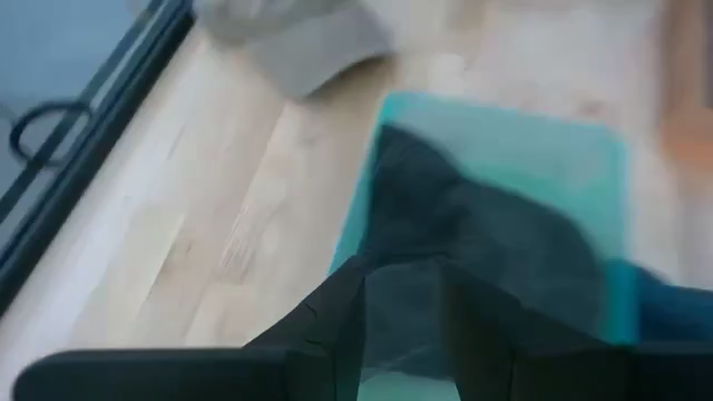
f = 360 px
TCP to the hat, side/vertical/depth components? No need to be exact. Left 63 millimeters / up 89 millimeters / forward 304 millimeters
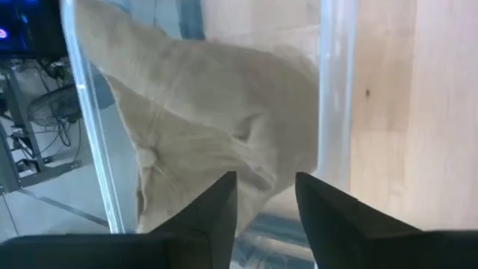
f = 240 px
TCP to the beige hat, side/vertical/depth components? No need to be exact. Left 30 millimeters / up 16 millimeters / forward 98 millimeters
